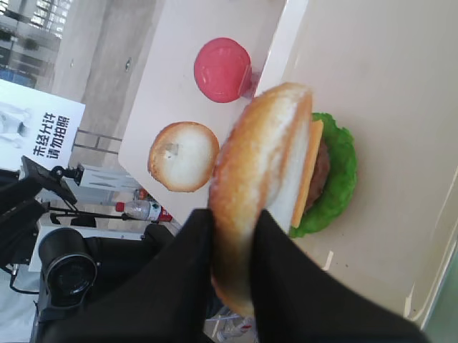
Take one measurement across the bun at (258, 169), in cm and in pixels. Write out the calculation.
Real size ≈ 8.1 cm
Edge pixels: (227, 305), (278, 86)
Size in pixels = √((278 - 227)² + (305 - 86)²) = 225 px
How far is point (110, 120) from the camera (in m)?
3.99
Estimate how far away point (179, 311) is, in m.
0.06
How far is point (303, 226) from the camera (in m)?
0.30
